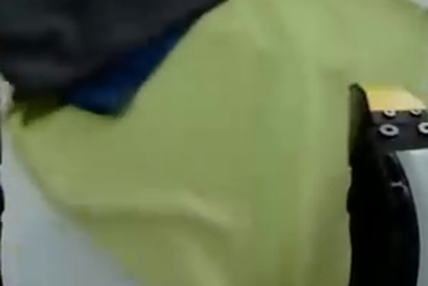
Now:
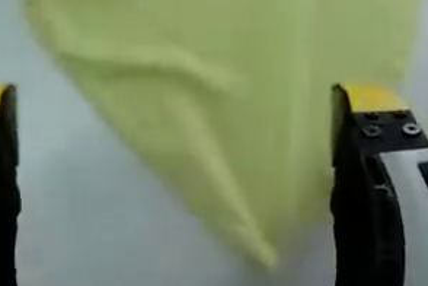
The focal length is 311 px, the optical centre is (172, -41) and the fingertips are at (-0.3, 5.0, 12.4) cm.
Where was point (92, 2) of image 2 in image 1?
[80, 138]
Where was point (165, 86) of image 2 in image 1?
[167, 232]
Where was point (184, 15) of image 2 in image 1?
[182, 149]
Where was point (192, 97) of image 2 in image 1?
[196, 239]
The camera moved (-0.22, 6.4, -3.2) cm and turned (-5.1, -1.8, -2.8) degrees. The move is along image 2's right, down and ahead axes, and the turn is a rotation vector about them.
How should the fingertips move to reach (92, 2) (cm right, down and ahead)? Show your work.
Same point in image 1: (80, 138)
Lens distortion: too large to triangulate
Estimated depth ≈ 20.5 cm
Right of the camera = (x - centre x) × depth / focal length = (92 - 172) × 20.5 / 311 = -5.3 cm
Down from the camera = (y - centre y) × depth / focal length = (2 - (-41)) × 20.5 / 311 = 2.8 cm
Offset = (right, down, depth) - fingertips = (-5.3, 2.8, 20.5) - (-0.3, 5.0, 12.4) = (-5.0, -2.2, 8.1) cm
Between the fingers? no
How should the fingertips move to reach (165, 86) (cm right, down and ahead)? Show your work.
Same point in image 1: (167, 232)
Lens distortion: too large to triangulate
Estimated depth ≈ 16.7 cm
Right of the camera ≈ -0.4 cm
Down from the camera ≈ 7.3 cm
Offset = (right, down, depth) - fingertips = (-0.4, 7.3, 16.7) - (-0.3, 5.0, 12.4) = (-0.1, 2.3, 4.3) cm
Between the fingers? no
